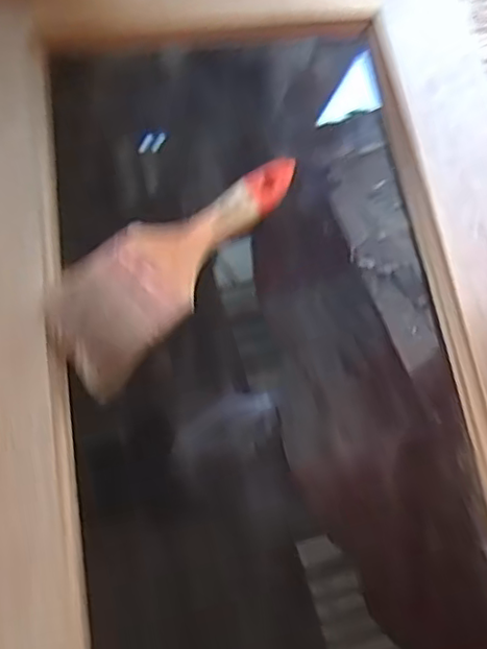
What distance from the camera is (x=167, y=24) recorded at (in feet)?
1.56

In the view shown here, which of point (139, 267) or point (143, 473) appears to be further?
point (143, 473)

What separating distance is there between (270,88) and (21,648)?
1.370ft

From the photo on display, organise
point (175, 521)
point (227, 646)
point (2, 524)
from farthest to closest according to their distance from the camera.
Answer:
1. point (175, 521)
2. point (227, 646)
3. point (2, 524)

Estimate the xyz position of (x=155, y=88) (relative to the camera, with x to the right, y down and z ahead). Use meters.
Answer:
(-0.066, -0.178, 0.485)

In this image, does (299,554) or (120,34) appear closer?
(120,34)

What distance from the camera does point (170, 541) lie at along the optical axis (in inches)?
26.70

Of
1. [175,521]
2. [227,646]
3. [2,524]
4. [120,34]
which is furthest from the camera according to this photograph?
[175,521]

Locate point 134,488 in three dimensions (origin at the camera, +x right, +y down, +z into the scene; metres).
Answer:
(-0.118, 0.173, 0.716)

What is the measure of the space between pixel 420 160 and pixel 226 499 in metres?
0.40

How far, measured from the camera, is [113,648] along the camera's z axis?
1.984 feet

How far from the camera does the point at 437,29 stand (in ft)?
1.64

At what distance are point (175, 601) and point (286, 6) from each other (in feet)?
1.73

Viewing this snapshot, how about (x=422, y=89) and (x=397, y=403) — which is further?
(x=422, y=89)

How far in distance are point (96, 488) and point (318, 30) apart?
49.9 cm

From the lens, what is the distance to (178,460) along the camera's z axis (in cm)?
75.3

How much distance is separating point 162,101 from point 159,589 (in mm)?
447

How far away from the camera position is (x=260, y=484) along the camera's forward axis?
2.380 feet

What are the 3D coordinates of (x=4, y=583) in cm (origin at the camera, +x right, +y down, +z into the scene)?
(-14.1, 15.2, 39.3)

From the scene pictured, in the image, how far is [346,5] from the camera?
501 mm

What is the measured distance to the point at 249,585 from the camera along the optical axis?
658mm

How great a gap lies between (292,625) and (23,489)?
336mm

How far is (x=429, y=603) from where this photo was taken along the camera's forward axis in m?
0.64
